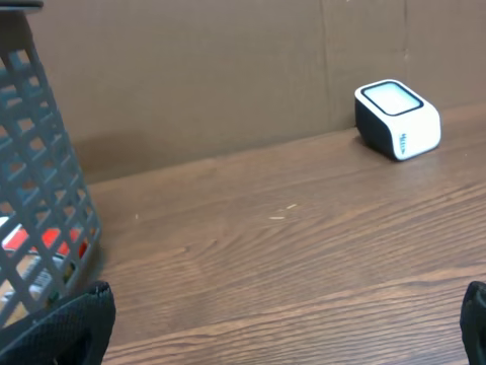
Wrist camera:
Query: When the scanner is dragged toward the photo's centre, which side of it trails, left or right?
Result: right
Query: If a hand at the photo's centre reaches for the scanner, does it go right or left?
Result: right
